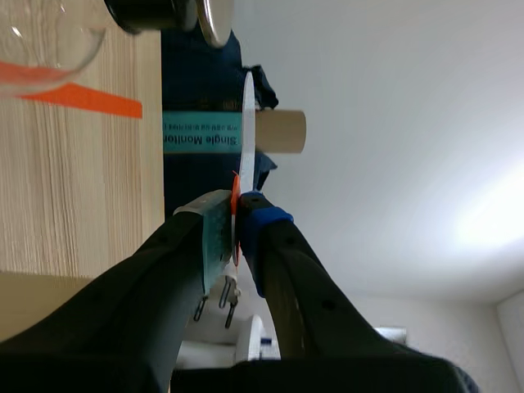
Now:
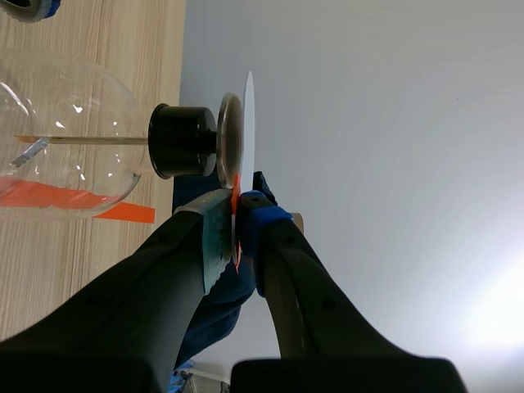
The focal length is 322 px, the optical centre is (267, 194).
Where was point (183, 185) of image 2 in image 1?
[173, 78]
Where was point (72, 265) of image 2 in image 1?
[48, 160]
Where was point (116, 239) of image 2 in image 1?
[99, 134]
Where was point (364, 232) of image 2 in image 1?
[370, 135]
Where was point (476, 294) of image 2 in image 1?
[475, 197]
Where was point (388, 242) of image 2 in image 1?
[393, 146]
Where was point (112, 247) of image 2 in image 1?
[95, 143]
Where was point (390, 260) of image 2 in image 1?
[393, 164]
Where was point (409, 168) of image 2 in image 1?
[425, 62]
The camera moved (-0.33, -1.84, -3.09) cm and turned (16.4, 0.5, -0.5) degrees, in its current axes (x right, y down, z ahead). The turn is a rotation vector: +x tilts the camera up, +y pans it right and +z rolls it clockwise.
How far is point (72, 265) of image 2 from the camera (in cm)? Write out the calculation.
Same point in image 1: (48, 160)
Lens distortion: small
With the camera's turn undone = (48, 160) rotated by (-16.4, -0.5, 0.5) degrees = (42, 251)
Shift in x = 42 − 72 = -30 px
Pixels from centre = 42 − 267 = -225 px
Depth = (focal length × move right − pixels from centre × move ahead) / shift = (322 × (-0.33) − (-225) × (-3.09)) / (-30) = (-106.26 − 695.25) / (-30) = -801.51 / (-30) = 26.7 cm
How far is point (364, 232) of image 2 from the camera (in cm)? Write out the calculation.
Same point in image 1: (370, 135)
Lens distortion: small
With the camera's turn undone = (370, 135) rotated by (-16.4, -0.5, 0.5) degrees = (366, 229)
Shift in y = 229 − 232 = -3 px, too small to triangulate
Depth by eye ≈ 117.1 cm
